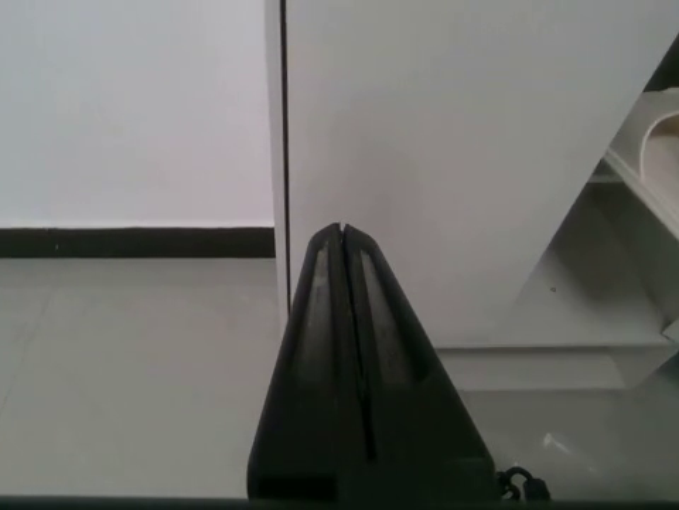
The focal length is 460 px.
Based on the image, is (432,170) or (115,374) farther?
(115,374)

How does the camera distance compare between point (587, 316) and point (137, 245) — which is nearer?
point (587, 316)

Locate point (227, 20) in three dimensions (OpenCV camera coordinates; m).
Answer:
(-0.140, -0.290, 0.562)

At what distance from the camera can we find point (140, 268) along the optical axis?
811 mm

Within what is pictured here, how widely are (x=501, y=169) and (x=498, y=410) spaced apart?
47.2 cm

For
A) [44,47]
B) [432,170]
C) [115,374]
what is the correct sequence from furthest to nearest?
[115,374] → [44,47] → [432,170]

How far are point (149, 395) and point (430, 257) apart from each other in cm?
48.7

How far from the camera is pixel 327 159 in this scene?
1.225ft

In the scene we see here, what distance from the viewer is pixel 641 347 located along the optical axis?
723mm

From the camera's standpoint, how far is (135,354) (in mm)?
720

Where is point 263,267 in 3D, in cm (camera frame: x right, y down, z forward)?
(-14.0, 2.1, 83.4)

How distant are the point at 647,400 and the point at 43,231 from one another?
1046mm

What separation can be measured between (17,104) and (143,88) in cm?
18.4

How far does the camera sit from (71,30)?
1.818ft

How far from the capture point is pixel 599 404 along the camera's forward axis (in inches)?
29.83

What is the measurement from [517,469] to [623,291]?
30.0 cm

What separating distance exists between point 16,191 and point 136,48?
1.118 feet

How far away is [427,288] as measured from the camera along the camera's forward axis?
20.30 inches

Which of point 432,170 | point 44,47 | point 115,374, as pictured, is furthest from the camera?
point 115,374

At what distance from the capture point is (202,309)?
775 millimetres

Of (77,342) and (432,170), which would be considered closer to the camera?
(432,170)

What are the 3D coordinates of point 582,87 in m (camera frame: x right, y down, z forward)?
(0.176, -0.123, 0.350)

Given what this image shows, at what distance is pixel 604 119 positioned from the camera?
0.373 m
